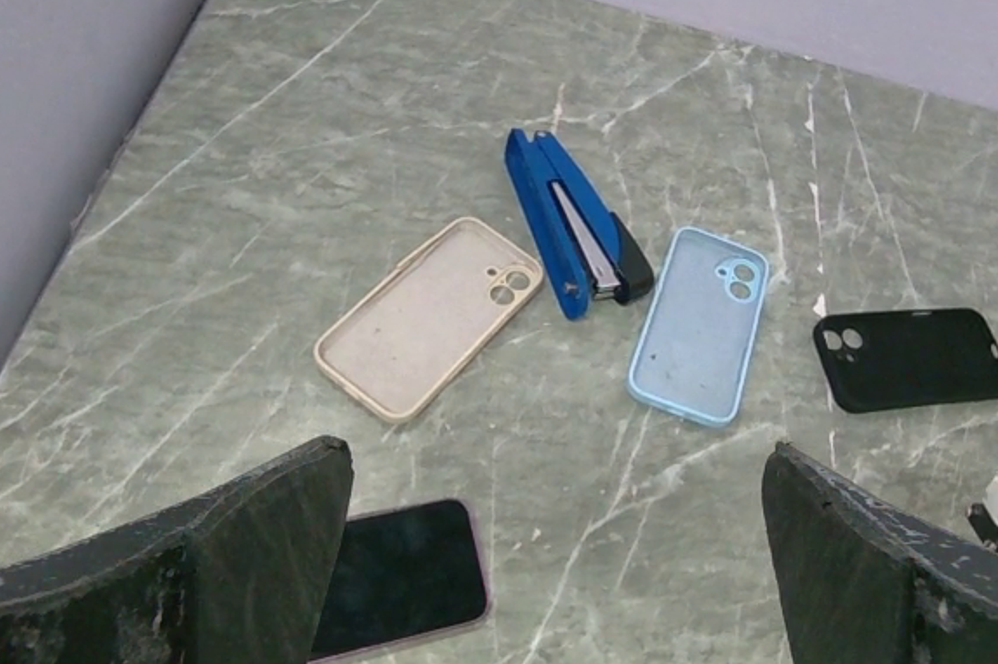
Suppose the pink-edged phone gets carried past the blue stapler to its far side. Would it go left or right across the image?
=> right
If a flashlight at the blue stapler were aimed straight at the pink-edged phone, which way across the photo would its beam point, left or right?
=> left
